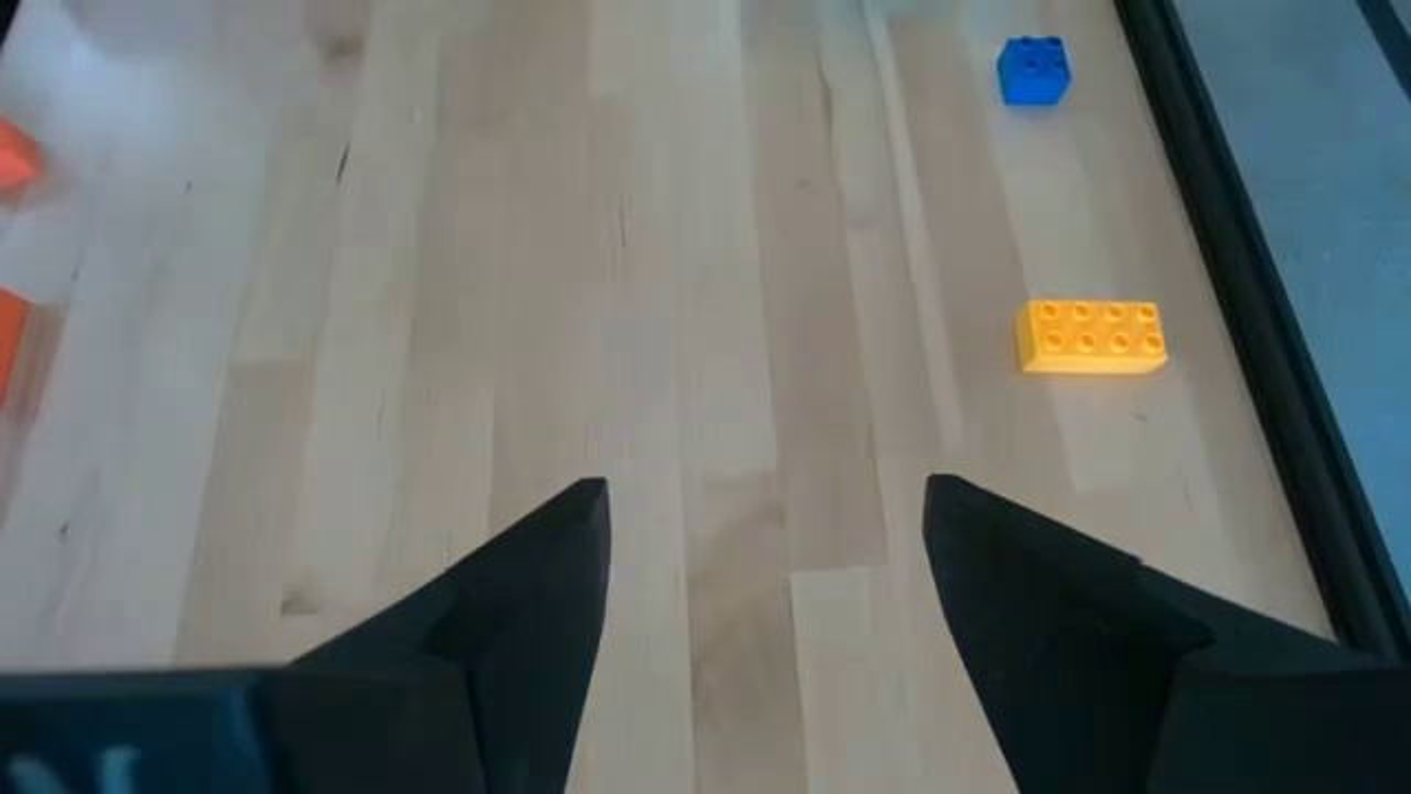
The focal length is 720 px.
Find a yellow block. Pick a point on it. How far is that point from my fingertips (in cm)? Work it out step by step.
Where the fingertips would meet: pixel (769, 515), depth ≈ 10.9 cm
Yellow block: pixel (1092, 338), depth ≈ 34.9 cm
Forward = object depth − fingertip depth = 34.9 − 10.9 = 24.0 cm
Right of the fingertips ≈ 18.3 cm
Down from the fingertips ≈ -4.6 cm
Total distance = √(forward² + right² + down²) = √(24.0² + 18.3² + (-4.6)²) = 30.5 cm
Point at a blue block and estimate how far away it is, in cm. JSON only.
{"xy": [1030, 69], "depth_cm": 41.3}
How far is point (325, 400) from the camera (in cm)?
36.6
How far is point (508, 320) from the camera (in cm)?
38.0
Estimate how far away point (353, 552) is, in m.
0.338
